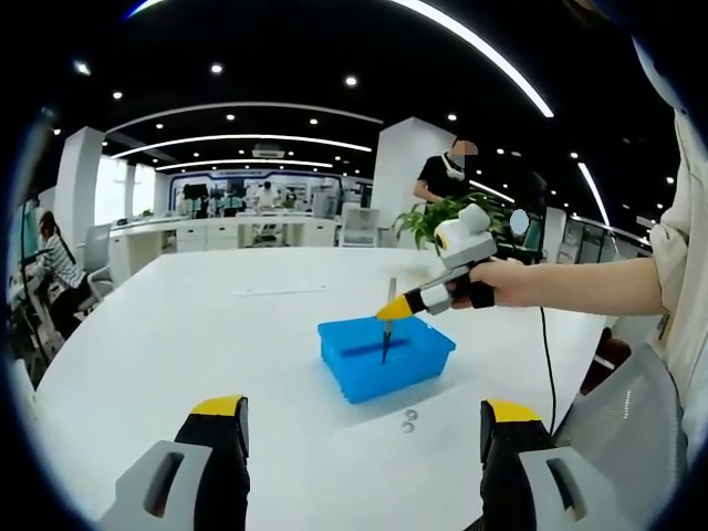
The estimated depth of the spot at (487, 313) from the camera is 57.0 cm.
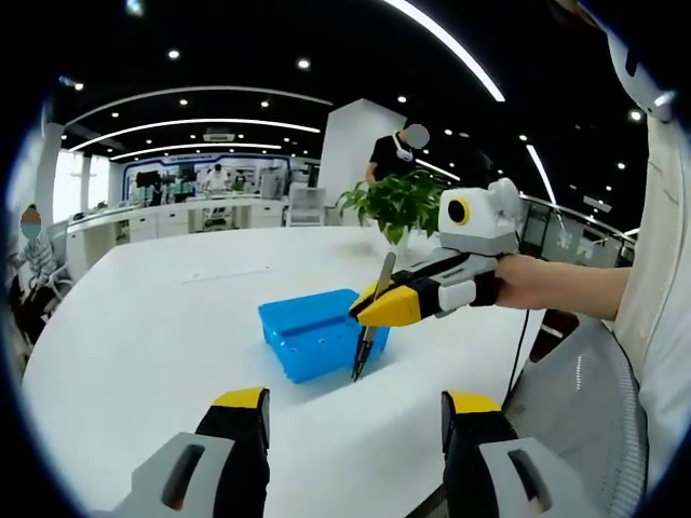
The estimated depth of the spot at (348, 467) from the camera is 15.7 cm.
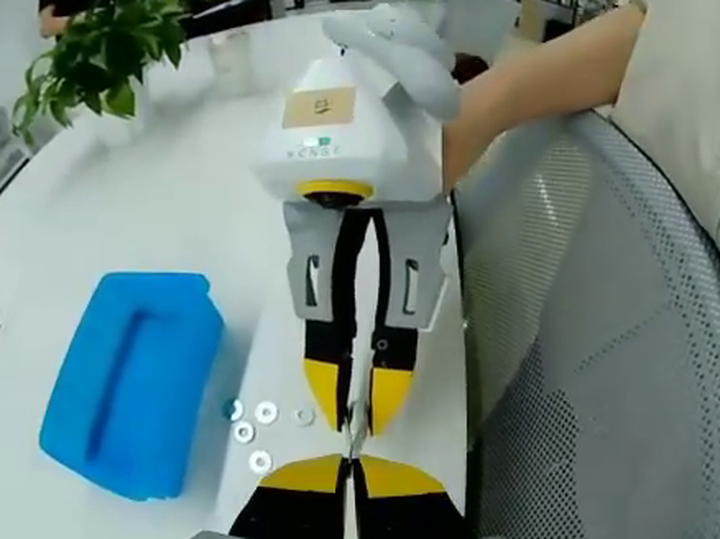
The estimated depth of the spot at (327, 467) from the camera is 9.2 cm.
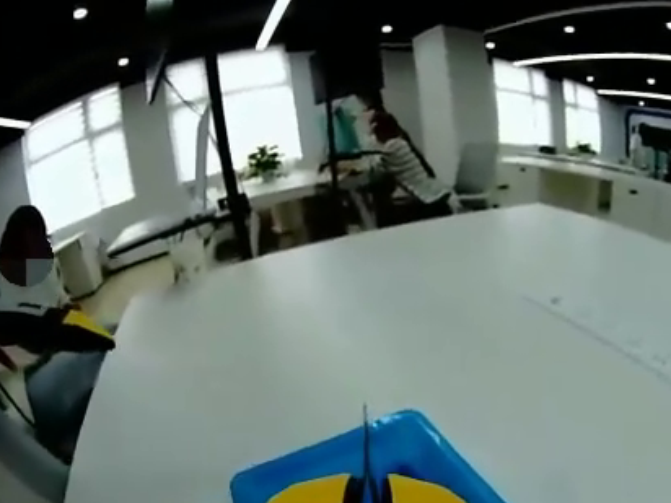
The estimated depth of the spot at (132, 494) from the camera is 18.7 cm.
